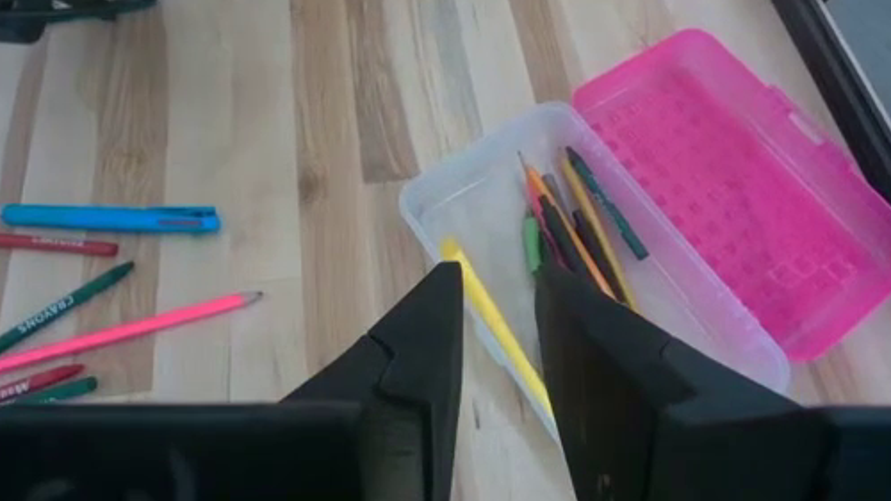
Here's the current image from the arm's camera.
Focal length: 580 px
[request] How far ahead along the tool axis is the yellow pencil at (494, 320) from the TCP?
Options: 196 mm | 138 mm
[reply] 196 mm
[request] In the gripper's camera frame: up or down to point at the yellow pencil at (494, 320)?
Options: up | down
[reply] down
